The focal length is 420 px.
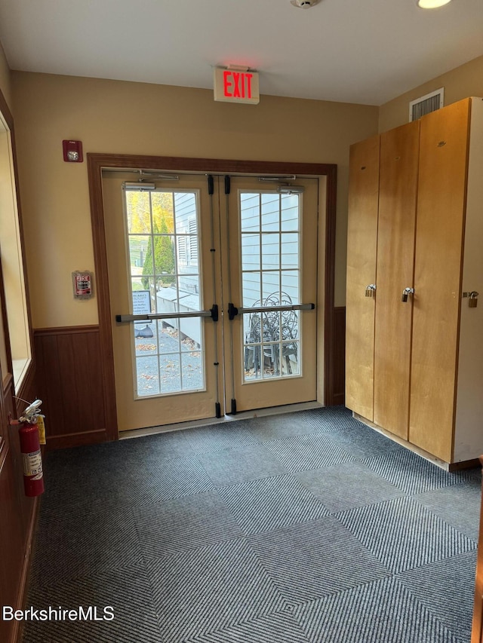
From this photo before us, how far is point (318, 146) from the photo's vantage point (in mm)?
3631

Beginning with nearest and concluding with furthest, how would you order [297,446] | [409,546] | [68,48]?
[409,546] → [68,48] → [297,446]

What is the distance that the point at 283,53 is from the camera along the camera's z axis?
2.71 m

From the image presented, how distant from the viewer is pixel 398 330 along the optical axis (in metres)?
3.01

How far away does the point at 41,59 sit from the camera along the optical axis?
270 centimetres

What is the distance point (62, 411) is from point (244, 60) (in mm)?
2819

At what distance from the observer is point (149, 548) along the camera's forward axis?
2098 mm

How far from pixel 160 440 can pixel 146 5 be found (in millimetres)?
2820

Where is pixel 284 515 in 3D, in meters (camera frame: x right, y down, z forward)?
(0.24, 1.08, 2.34)

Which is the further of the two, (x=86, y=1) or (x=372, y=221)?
(x=372, y=221)

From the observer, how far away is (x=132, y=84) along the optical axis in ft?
10.1

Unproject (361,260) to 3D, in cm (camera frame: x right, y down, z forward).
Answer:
(95, -48, 334)

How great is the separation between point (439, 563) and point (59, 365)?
269 centimetres

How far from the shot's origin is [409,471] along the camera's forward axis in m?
2.79

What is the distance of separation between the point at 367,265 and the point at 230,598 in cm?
242

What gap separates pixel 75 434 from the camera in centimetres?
325

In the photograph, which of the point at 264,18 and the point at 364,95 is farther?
the point at 364,95

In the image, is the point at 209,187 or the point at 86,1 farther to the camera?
the point at 209,187

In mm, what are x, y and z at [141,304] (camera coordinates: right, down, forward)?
(-807, -140, 3398)

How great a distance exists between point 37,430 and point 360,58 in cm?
299

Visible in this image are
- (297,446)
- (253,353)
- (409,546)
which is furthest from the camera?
(253,353)

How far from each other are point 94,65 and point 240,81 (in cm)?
98

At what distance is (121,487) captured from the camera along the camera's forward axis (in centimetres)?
266
